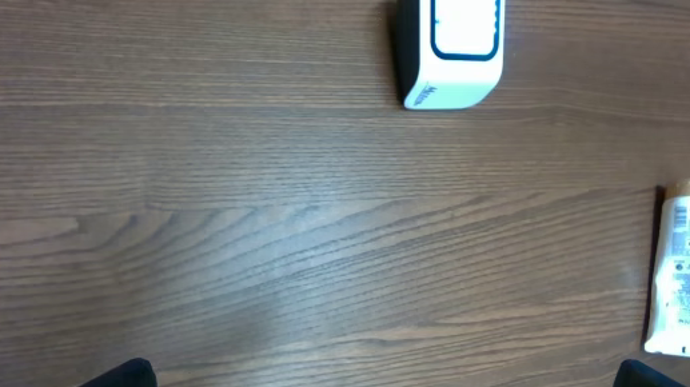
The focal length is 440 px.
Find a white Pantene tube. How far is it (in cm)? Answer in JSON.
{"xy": [682, 327], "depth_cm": 48.6}
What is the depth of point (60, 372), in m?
0.31
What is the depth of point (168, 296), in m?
0.34
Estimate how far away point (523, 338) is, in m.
0.45
